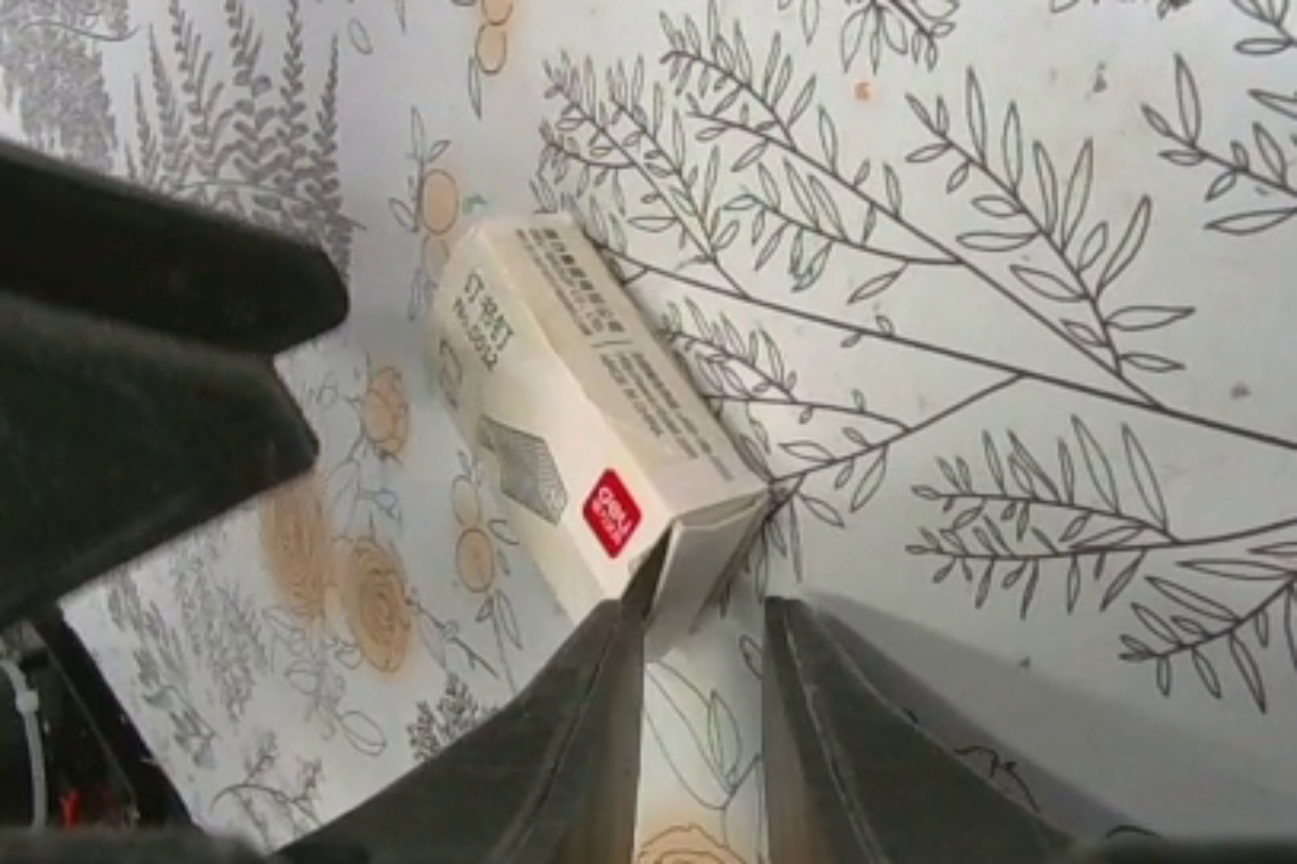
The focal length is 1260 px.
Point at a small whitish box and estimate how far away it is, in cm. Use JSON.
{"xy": [607, 457], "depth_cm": 15.1}
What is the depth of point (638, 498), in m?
0.148
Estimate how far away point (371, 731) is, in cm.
25.5
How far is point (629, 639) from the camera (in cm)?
13.2
